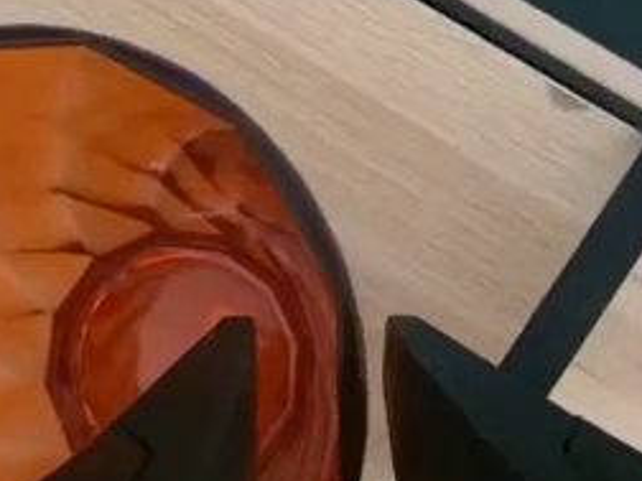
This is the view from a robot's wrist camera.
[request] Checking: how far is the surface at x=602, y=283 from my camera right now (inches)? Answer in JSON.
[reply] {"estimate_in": 7.0}
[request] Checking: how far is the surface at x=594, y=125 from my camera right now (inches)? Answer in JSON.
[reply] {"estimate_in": 8.1}
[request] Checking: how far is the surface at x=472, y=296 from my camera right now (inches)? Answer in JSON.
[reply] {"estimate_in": 8.1}
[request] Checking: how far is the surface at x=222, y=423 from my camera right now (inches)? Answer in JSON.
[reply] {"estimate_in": 2.9}
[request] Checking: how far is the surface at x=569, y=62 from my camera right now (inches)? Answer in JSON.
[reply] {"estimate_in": 13.6}
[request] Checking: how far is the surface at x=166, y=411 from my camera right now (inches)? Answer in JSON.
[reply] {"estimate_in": 3.0}
